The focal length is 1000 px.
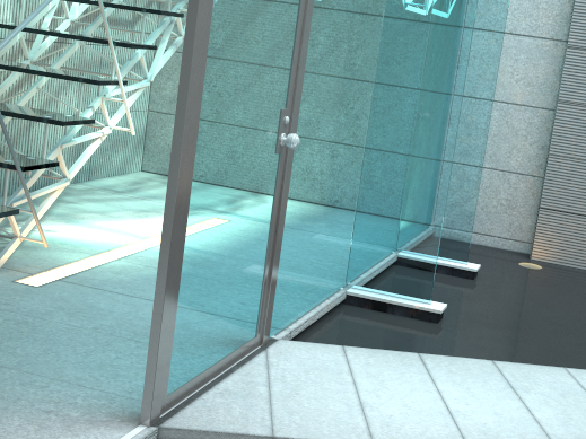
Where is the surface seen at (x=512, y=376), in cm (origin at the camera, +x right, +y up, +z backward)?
(75, -54, -339)

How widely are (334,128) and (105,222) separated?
168 centimetres

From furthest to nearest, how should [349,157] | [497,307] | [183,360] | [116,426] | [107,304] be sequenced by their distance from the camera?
[497,307]
[349,157]
[107,304]
[183,360]
[116,426]

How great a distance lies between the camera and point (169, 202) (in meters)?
2.52

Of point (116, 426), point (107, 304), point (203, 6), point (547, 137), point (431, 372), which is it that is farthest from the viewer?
point (547, 137)

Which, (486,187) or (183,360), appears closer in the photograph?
(183,360)

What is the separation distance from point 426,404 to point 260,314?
0.64 metres

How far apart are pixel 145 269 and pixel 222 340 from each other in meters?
1.23

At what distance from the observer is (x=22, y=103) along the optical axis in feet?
14.3

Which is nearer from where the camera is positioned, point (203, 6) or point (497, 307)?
point (203, 6)

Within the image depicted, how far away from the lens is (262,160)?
3.08 meters

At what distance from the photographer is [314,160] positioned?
3.57 metres

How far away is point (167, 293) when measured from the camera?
8.46 ft

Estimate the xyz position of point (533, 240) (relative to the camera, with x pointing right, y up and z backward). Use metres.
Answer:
(1.40, -0.13, -5.75)

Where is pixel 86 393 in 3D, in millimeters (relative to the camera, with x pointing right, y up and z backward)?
(-562, -475, -2811)

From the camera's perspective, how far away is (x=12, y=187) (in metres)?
5.35

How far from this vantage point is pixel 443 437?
279cm

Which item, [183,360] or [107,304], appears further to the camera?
[107,304]

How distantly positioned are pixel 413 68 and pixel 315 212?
2.71 feet

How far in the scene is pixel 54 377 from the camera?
9.51ft

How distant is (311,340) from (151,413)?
3.85ft

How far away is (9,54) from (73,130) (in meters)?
1.15

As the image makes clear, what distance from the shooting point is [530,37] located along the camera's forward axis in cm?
574
